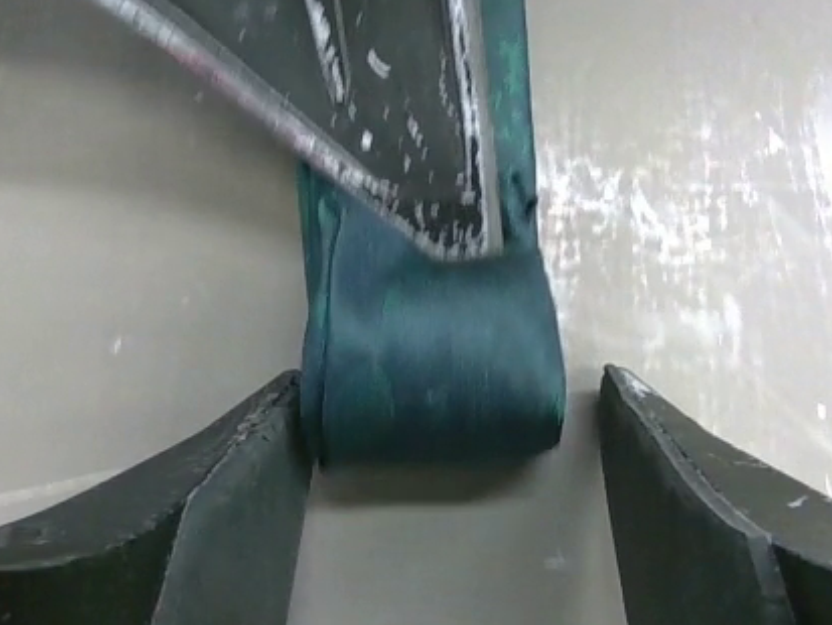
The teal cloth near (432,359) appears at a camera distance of 129 millimeters.
